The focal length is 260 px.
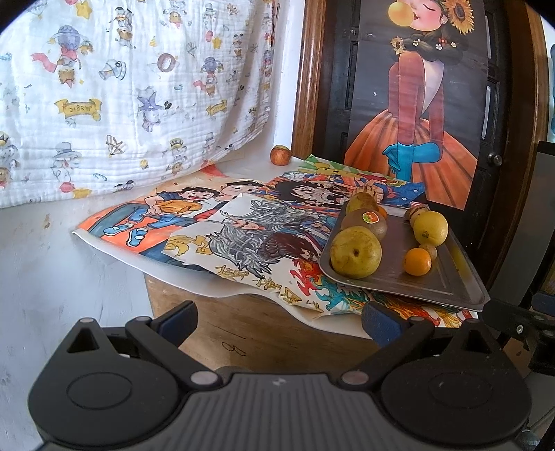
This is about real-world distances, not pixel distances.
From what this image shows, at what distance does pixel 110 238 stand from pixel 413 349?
1.044 ft

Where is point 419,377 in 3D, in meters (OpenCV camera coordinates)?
(0.037, 0.036, 0.053)

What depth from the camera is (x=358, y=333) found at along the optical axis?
19.1 centimetres

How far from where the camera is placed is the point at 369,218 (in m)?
0.301

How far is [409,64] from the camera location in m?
0.756

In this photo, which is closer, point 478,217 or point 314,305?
point 314,305

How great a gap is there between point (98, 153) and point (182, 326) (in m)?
0.290

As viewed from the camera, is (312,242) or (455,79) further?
(455,79)

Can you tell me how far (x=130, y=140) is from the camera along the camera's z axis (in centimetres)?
30.5

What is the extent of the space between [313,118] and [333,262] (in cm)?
70.3

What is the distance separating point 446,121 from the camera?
0.803 meters

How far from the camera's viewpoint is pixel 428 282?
0.256m

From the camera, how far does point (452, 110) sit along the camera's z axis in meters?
0.772

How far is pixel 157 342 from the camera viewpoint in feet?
0.239

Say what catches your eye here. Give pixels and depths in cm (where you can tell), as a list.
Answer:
- reddish apple (280, 154): 75.7 cm
- bare wooden table (243, 333)
- cartoon posters (243, 236): 30.6 cm
- orange dress (416, 139): 88.2 cm
- printed cloth (121, 97): 26.5 cm

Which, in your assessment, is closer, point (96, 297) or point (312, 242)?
point (312, 242)

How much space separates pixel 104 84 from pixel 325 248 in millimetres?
357

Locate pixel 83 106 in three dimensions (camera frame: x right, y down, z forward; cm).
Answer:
(-24.2, -16.6, 21.6)
